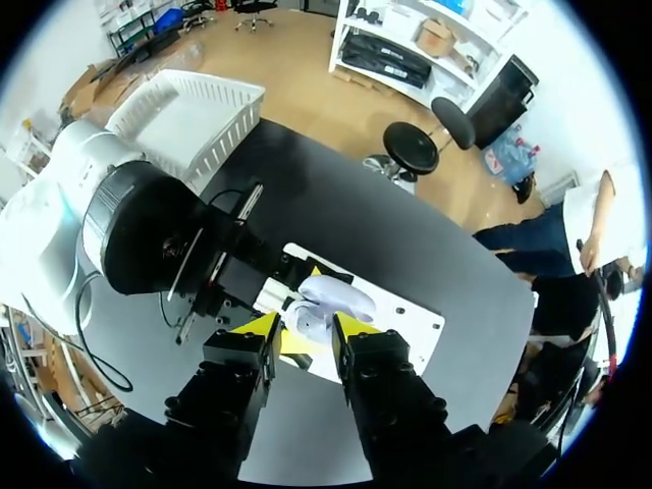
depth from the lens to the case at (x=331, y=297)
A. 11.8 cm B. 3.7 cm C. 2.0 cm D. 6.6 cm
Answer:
A.
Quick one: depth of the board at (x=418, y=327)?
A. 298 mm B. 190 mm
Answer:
A.
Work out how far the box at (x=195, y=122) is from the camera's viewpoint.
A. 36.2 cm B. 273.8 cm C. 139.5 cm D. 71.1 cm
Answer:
A.
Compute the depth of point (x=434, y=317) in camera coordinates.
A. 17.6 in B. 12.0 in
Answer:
B.
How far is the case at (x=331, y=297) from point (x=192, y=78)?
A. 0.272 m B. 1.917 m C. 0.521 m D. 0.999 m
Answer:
C.
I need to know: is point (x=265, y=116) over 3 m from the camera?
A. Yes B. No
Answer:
B.
